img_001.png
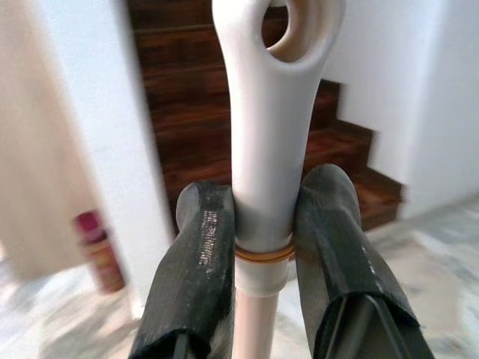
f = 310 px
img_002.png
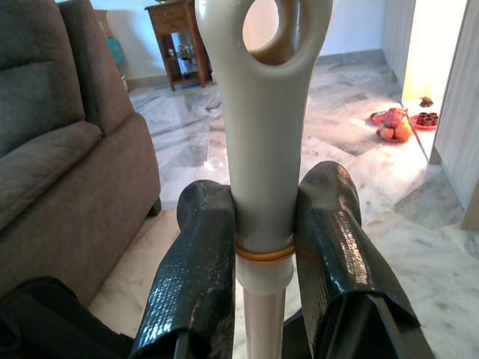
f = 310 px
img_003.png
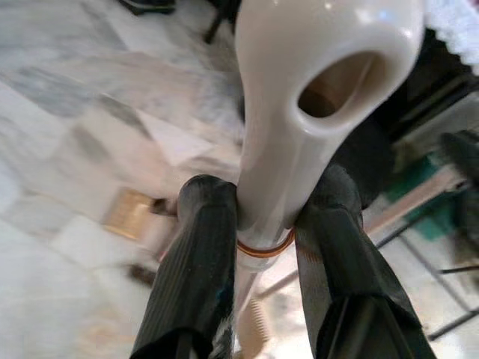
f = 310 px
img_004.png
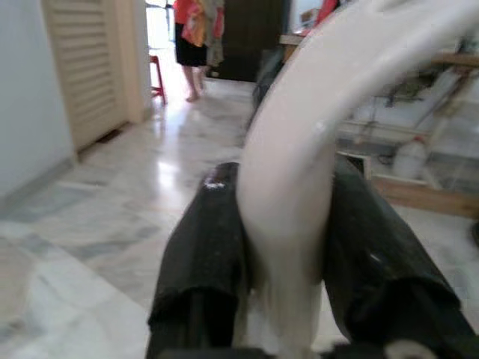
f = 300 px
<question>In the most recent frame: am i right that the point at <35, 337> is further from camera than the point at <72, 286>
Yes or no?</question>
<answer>No.</answer>
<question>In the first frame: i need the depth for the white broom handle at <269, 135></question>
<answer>74 mm.</answer>
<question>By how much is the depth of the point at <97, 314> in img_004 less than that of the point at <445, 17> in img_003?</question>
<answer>222 mm.</answer>
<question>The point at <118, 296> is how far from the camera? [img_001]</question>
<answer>1103 mm.</answer>
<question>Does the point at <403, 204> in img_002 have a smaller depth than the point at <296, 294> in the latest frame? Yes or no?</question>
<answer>No.</answer>
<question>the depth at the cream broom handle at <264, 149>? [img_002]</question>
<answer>77 mm.</answer>
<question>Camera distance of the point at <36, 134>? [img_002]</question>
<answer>927 mm.</answer>
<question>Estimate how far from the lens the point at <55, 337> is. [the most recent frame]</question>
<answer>823 mm.</answer>
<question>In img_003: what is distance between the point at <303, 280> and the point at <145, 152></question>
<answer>982 mm.</answer>
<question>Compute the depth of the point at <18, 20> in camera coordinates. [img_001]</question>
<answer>852 mm.</answer>
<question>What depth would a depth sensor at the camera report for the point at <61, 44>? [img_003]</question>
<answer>1046 mm.</answer>
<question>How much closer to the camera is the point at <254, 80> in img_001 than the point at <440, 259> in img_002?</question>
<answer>900 mm.</answer>
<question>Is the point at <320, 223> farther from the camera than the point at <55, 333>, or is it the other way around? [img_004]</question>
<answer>The point at <55, 333>.</answer>
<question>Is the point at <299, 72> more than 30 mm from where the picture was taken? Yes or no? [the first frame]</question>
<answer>Yes.</answer>
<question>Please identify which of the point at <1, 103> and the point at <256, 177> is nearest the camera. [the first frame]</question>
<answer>The point at <256, 177>.</answer>
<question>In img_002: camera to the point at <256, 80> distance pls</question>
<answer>66 mm.</answer>
